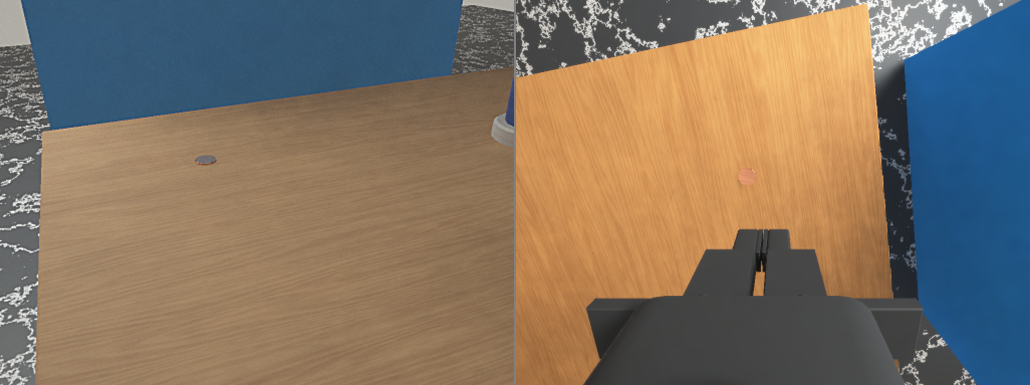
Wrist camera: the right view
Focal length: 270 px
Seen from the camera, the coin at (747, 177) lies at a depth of 38 cm.
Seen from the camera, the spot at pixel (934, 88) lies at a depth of 77 cm.
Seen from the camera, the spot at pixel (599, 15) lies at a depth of 90 cm.
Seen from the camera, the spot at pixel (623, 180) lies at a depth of 38 cm.
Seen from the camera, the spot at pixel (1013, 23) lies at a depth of 50 cm.
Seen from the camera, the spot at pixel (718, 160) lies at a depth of 37 cm.
